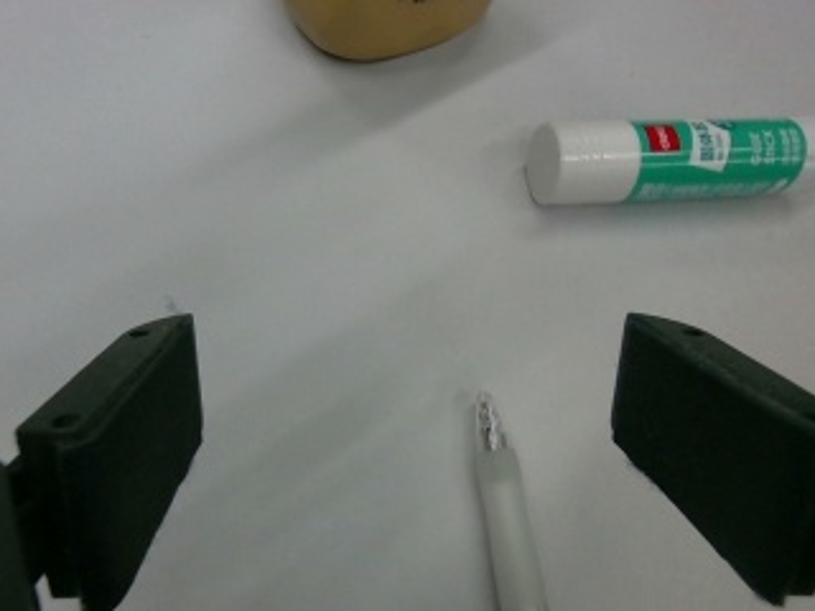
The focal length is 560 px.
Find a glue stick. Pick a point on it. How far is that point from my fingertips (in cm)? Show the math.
Where the fingertips would meet: at (411, 342), depth ≈ 11.4 cm
Glue stick: at (602, 161), depth ≈ 16.7 cm
Ahead = object depth - fingertip depth = 16.7 - 11.4 = 5.3 cm
Right of the fingertips ≈ 6.2 cm
Down from the fingertips ≈ -5.1 cm
Straight-line distance = √(ahead² + right² + down²) = √(5.3² + 6.2² + (-5.1)²) = 9.6 cm
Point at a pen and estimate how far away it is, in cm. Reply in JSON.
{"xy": [515, 566], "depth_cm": 14.3}
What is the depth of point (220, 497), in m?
0.146
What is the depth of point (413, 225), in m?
0.180
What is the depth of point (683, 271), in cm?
18.3
